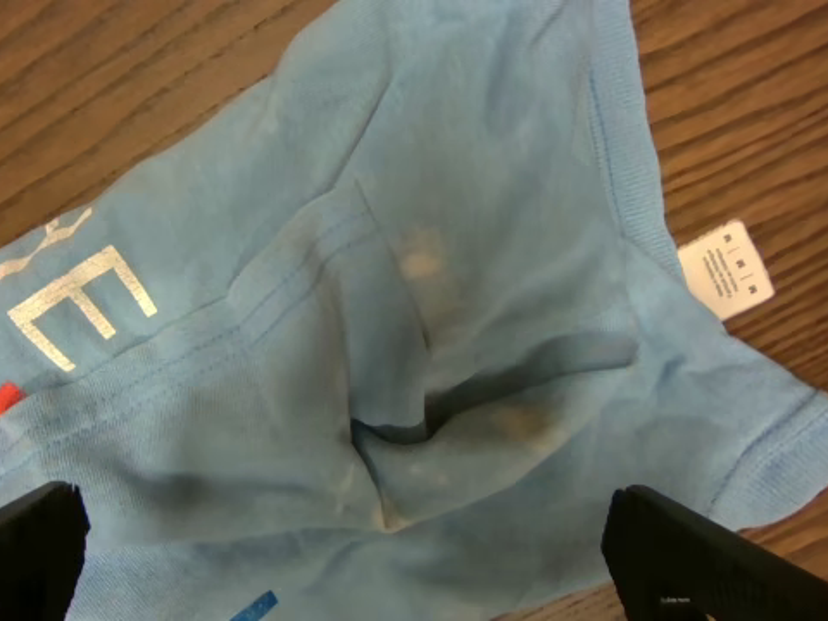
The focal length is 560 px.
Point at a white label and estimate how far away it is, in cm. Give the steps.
Location: (728, 271)
Opposite edges: (706, 234), (744, 312)
Size in the image = √((744 - 706)² + (312 - 234)²) = 87 px
Real size ≈ 2.7 cm
Depth = focal length · real size / size in the image = 560 · 2.7 / 87 = 17.4 cm
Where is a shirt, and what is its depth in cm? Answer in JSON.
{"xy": [385, 364], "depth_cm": 15.9}
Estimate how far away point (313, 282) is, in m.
0.15
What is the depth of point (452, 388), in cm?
16.5
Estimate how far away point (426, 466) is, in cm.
15.7
